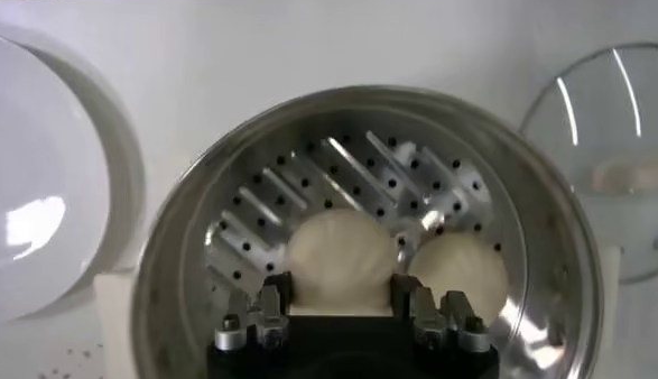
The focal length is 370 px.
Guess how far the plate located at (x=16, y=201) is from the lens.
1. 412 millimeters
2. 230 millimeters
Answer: 1. 412 millimeters
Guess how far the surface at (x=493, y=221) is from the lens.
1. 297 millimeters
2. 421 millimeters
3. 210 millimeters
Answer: 1. 297 millimeters
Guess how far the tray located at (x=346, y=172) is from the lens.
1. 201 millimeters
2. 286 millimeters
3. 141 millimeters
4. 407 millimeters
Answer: 2. 286 millimeters
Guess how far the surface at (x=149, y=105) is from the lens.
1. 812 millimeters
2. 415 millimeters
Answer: 2. 415 millimeters
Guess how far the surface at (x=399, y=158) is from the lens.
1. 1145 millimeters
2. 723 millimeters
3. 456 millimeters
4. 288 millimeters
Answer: 4. 288 millimeters
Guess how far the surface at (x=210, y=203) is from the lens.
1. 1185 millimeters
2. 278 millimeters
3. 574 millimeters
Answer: 2. 278 millimeters
